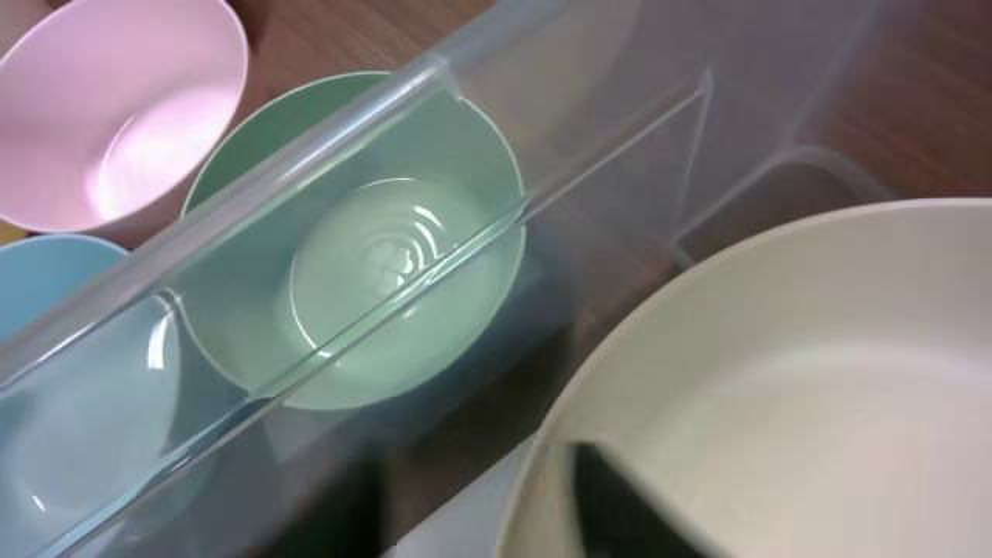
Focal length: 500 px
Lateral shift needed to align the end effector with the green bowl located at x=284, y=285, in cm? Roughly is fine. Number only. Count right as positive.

-9

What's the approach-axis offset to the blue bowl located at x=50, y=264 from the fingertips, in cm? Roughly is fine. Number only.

10

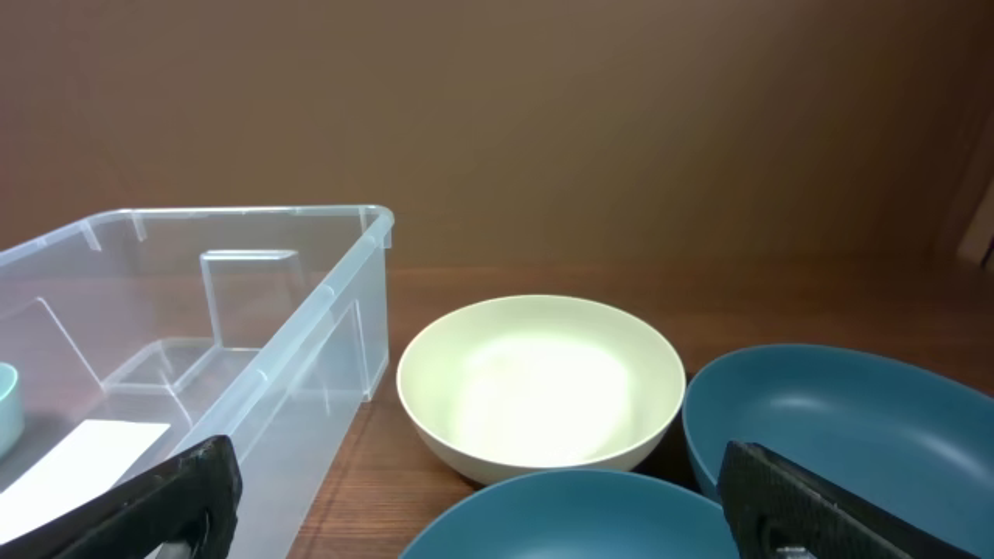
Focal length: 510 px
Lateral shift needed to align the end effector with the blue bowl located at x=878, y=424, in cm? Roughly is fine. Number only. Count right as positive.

+27

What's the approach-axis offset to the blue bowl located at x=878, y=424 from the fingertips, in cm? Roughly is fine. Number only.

20

